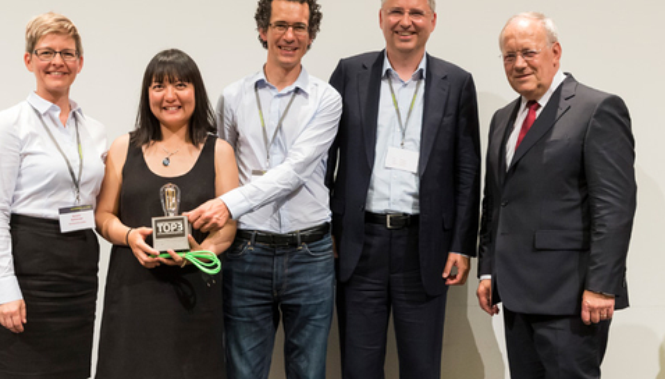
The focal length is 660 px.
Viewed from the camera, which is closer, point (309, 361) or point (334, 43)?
point (309, 361)

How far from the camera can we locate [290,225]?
2358 millimetres

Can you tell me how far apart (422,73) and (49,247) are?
4.91ft

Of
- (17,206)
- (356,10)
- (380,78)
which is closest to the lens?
(17,206)

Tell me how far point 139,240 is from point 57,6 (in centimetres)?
157

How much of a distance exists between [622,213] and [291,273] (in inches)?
43.5

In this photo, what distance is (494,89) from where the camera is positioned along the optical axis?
3.10 m

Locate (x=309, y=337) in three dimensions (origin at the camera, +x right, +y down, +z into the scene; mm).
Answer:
(-85, 543, 2404)

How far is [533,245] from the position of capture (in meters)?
2.20

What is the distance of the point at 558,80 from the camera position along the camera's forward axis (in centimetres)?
227

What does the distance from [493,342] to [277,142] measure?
154 centimetres

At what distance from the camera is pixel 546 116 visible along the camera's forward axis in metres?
2.21

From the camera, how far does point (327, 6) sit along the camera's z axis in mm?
3061

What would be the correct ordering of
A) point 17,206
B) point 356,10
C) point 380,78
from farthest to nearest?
point 356,10
point 380,78
point 17,206

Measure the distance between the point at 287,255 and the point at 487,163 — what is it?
2.70 feet

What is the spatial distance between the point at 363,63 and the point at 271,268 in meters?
0.89

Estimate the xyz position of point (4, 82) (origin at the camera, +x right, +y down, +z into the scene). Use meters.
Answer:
(-1.53, -0.50, 3.00)

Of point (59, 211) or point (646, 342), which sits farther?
point (646, 342)

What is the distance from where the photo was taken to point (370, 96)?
101 inches

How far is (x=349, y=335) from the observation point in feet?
8.45

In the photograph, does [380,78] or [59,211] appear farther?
[380,78]

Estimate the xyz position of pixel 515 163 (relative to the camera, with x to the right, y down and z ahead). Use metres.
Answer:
(0.61, -0.09, 2.23)

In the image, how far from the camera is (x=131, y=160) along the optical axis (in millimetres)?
2148
